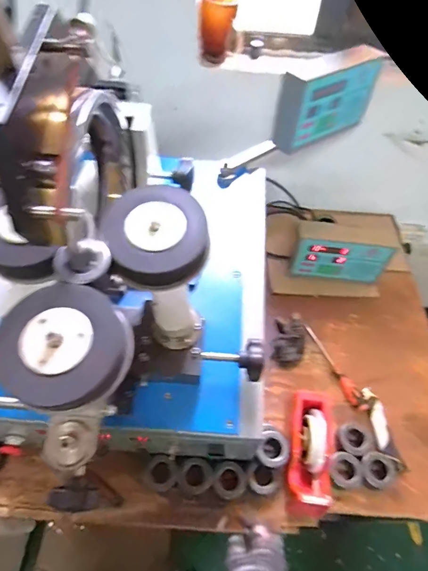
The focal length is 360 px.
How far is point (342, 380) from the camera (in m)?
0.789
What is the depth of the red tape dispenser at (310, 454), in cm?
66.2
